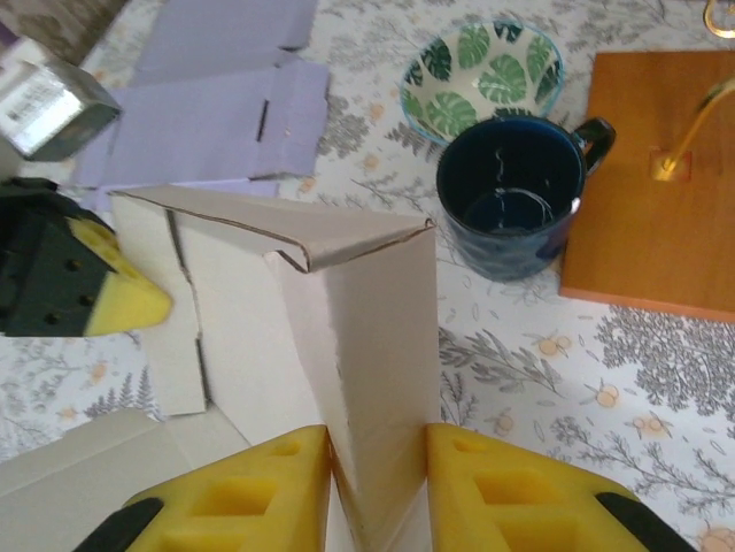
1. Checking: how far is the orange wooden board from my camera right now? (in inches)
about 12 in
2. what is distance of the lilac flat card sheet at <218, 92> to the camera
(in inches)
about 20 in
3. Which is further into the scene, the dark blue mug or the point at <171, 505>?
the dark blue mug
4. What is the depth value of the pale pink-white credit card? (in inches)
not found
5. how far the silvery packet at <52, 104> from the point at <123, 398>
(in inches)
about 11 in
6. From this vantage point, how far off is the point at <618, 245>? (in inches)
about 12 in
